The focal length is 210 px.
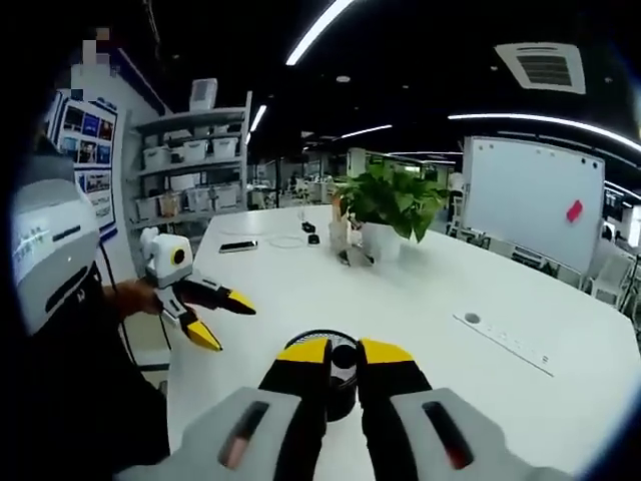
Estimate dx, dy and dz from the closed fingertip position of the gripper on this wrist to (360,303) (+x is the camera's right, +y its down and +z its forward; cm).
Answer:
(4.8, 8.8, 35.7)

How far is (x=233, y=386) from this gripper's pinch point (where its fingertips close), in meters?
0.254

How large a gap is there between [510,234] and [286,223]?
1356 millimetres

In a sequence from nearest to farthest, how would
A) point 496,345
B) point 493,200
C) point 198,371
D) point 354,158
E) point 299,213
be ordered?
point 198,371, point 496,345, point 493,200, point 299,213, point 354,158

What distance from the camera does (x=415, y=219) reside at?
0.647m

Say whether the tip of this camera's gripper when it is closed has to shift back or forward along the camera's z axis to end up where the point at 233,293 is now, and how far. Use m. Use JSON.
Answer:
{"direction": "forward", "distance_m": 0.170}

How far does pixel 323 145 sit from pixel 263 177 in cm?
185.6

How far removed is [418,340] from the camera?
35.4cm

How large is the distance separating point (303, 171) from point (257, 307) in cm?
563.4

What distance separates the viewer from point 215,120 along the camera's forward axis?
2.031 meters

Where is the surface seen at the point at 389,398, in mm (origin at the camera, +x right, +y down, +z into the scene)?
(20, 57, 61)

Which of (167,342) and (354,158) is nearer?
(167,342)

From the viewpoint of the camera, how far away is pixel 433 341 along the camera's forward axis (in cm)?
34.6

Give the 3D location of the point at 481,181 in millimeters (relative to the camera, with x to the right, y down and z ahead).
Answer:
(916, -381, 1055)

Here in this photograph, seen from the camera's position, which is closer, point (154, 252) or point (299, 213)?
point (154, 252)

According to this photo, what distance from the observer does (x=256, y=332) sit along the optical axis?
0.367 meters

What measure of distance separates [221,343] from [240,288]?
21.5 centimetres

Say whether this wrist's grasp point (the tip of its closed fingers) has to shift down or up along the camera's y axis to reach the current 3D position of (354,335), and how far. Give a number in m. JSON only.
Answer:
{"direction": "down", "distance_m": 0.122}

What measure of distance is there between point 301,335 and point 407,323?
26.1 cm

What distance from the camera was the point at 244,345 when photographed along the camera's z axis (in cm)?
32.8

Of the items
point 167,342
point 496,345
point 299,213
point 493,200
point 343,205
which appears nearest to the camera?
point 167,342

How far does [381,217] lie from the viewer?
0.659 meters

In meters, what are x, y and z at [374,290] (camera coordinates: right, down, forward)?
(0.103, 0.125, 0.542)

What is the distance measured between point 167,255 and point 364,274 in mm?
523

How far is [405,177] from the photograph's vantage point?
65.3 centimetres

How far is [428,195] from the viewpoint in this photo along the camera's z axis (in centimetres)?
61.4

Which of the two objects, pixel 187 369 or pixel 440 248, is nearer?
pixel 187 369
